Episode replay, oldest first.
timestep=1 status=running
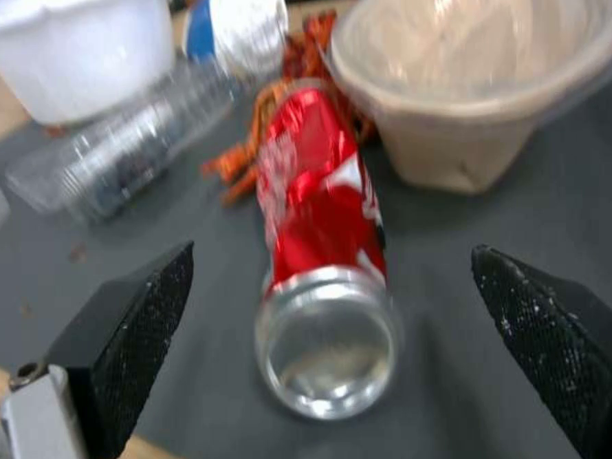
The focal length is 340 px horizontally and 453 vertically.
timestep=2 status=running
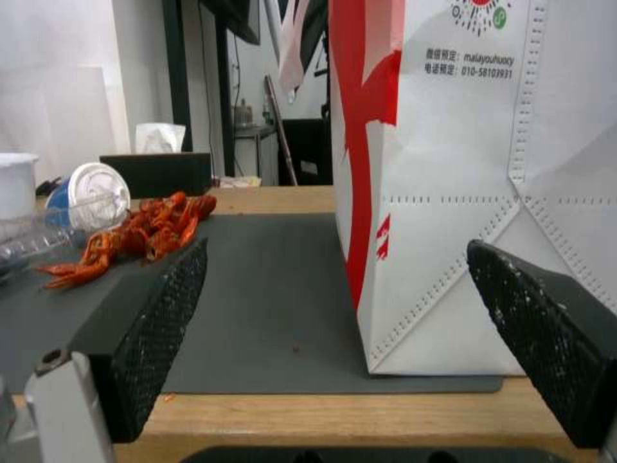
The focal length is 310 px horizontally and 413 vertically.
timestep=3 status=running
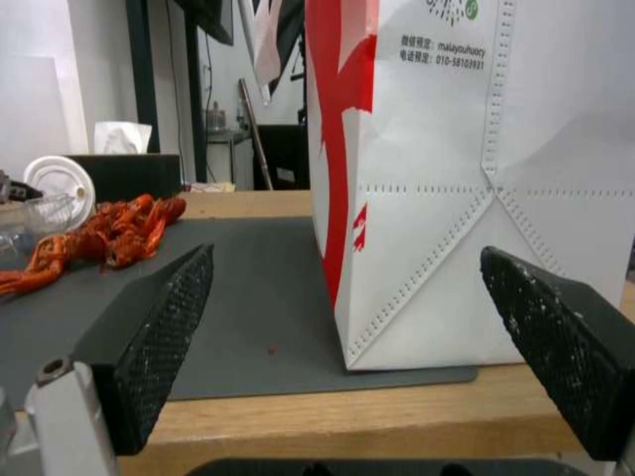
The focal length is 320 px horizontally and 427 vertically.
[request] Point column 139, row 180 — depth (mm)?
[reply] I'd say 703 mm.
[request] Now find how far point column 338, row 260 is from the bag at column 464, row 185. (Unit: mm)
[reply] I get 92 mm.
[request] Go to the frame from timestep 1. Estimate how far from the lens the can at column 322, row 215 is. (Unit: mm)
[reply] That's 149 mm.
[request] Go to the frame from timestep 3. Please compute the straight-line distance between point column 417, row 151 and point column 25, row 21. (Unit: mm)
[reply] I get 938 mm.
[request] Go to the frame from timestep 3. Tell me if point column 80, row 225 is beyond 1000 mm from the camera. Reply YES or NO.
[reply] NO
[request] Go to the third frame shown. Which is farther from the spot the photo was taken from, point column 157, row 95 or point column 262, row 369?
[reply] Point column 157, row 95 is the more distant one.
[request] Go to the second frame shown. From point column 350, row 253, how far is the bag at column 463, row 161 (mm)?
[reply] It's about 114 mm.
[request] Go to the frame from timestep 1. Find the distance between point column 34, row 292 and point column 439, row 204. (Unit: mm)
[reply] About 290 mm apart.
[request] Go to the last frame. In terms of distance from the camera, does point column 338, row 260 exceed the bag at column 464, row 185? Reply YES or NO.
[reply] YES
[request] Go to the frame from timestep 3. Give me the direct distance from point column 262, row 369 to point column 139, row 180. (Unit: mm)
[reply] Straight line: 622 mm.
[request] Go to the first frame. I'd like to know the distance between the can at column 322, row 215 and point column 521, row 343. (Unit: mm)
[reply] Just about 82 mm.
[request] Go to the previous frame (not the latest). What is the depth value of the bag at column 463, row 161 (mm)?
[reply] Looks like 187 mm.
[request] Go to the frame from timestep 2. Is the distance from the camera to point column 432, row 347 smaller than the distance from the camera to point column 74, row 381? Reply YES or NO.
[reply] NO
